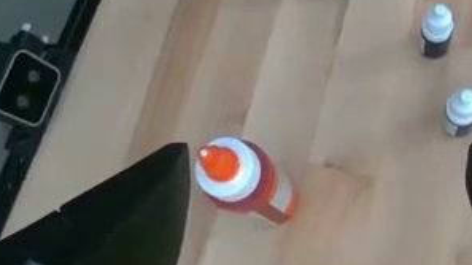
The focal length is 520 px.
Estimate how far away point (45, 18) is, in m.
1.47
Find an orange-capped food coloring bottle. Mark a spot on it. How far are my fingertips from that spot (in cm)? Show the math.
Where the fingertips would meet: at (341, 170), depth ~ 10.9 cm
Orange-capped food coloring bottle: at (242, 181), depth ~ 22.6 cm
Forward = object depth - fingertip depth = 22.6 - 10.9 = 11.7 cm
Right of the fingertips ~ -3.2 cm
Down from the fingertips ~ 2.5 cm
Total distance = sqrt(forward**2 + right**2 + down**2) = sqrt(11.7**2 + (-3.2)**2 + 2.5**2) = 12.4 cm
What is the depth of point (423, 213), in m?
0.30
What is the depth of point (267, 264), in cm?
30.2
